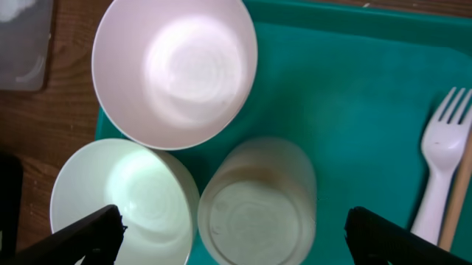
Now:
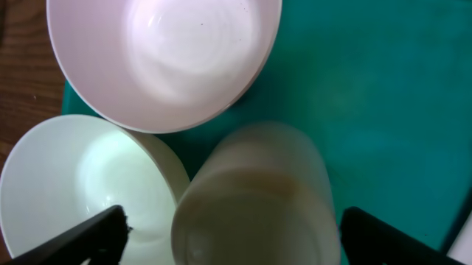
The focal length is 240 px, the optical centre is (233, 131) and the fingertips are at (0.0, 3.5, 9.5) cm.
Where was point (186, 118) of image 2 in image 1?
[194, 137]
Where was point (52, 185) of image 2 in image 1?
[88, 196]
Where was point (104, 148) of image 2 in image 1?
[130, 165]
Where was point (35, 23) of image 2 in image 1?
[74, 68]
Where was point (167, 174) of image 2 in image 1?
[181, 183]
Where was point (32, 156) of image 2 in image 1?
[75, 173]
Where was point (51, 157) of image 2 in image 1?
[89, 173]
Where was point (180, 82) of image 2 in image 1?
[188, 110]
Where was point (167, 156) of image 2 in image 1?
[180, 168]
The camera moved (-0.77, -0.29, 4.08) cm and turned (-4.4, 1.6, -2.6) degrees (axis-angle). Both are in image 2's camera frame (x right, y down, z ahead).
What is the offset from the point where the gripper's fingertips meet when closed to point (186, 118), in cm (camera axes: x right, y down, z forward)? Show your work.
Same point in image 1: (194, 137)
Lens distortion: small
Corrected for the turn = (194, 137) rotated by (4.4, -1.6, 2.6) degrees = (187, 117)
Disparity in x = 187 − 186 = 1 px, too small to triangulate
Depth ≈ 12.6 cm
Right of the camera = (x − centre x) × depth ÷ focal length = (186 − 233) × 12.6 ÷ 240 = -2.5 cm
Down from the camera = (y − centre y) × depth ÷ focal length = (118 − 131) × 12.6 ÷ 240 = -0.7 cm
Offset = (right, down, depth) − fingertips = (-2.5, -0.7, 12.6) − (0.0, 3.5, 9.5) = (-2.5, -4.2, 3.1) cm
Would the fingertips close on that exact spot? no
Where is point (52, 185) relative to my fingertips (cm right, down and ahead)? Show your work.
Same point in image 1: (88, 196)
Lens distortion: small
Corrected for the turn = (88, 196) rotated by (4.4, -1.6, 2.6) degrees = (79, 171)
Disparity in x = 79 − 52 = 27 px
Pixels from centre = 79 − 233 = -154 px
Depth = (focal length × move right − pixels from centre × move ahead) ÷ disparity = (240 × (-0.77) − (-154) × 4.08) ÷ 27 = (-184.8 − (-628.32)) ÷ 27 = 443.52 ÷ 27 = 16.4 cm
Right of the camera ≈ -12.6 cm
Down from the camera ≈ 3.8 cm
Offset = (right, down, depth) − fingertips = (-12.6, 3.8, 16.4) − (0.0, 3.5, 9.5) = (-12.6, 0.3, 6.9) cm
Would the fingertips close on that exact spot? no
